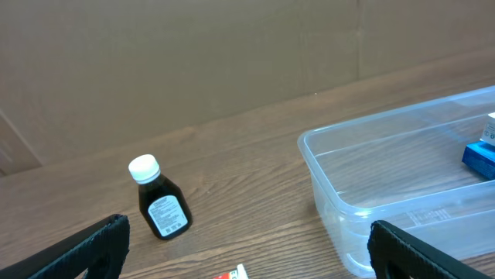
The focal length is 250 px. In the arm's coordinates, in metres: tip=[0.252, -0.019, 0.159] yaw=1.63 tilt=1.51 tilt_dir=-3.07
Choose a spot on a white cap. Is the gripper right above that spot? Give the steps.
White cap: pixel (143, 166)
Spot straight below the gripper: below the picture
Offset right in the picture ~ -0.131 m
Offset up in the picture ~ 0.159 m
Picture right, in the arm's axes = (cos(yaw), sin(yaw)) = (cos(1.63), sin(1.63)) = (-0.059, 0.998)
Picture up, in the arm's axes = (-sin(yaw), cos(yaw)) = (-0.998, -0.059)
Move = offset right * picture right + offset up * picture up = -0.131 * (-0.059, 0.998) + 0.159 * (-0.998, -0.059) = (-0.151, -0.140) m
New position = tip + move = (0.252, -0.019) + (-0.151, -0.140) = (0.101, -0.159) m
Length of the move = sqrt((-0.151)**2 + (-0.140)**2) = 0.206 m
Lined up (within 0.02 m)? 0.206 >= 0.02, so no
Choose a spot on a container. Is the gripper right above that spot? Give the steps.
Container: pixel (390, 174)
Spot straight below the gripper: below the picture
Offset right in the picture ~ 0.160 m
Offset up in the picture ~ 0.201 m
Picture right, in the arm's axes = (cos(yaw), sin(yaw)) = (cos(1.63), sin(1.63)) = (-0.059, 0.998)
Picture up, in the arm's axes = (-sin(yaw), cos(yaw)) = (-0.998, -0.059)
Move = offset right * picture right + offset up * picture up = 0.160 * (-0.059, 0.998) + 0.201 * (-0.998, -0.059) = (-0.210, 0.148) m
New position = tip + move = (0.252, -0.019) + (-0.210, 0.148) = (0.042, 0.129) m
Length of the move = sqrt((-0.210)**2 + 0.148**2) = 0.257 m
Lined up (within 0.02 m)? 0.257 >= 0.02, so no
